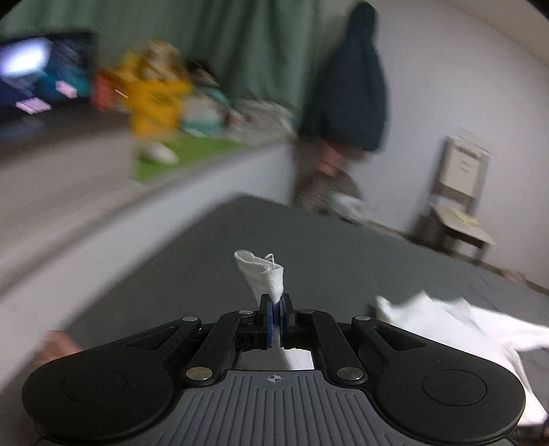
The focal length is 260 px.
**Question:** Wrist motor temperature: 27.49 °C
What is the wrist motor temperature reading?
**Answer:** The wrist motor temperature reads 27.49 °C.

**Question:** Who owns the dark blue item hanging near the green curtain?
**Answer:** The photo doesn't show who owns it, so I can't tell.

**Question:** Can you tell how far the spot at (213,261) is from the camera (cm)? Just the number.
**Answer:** 53.2

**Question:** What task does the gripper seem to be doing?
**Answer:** Picking up or handling a white cloth.

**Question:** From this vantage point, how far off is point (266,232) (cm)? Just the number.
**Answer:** 68.2

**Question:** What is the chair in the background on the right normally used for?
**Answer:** It is normally used for sitting on.

